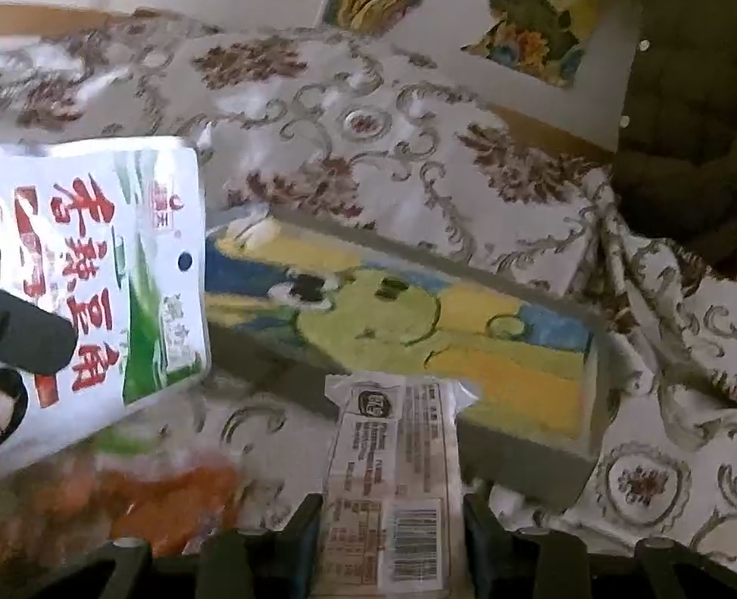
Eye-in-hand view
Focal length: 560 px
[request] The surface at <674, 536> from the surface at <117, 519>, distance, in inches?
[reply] Roughly 11.3 in.
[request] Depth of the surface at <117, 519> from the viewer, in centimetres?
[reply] The camera is 20.4 cm from the surface at <117, 519>.
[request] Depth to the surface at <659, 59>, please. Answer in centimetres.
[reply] 75.4 cm or so.
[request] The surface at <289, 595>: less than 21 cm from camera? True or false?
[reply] True
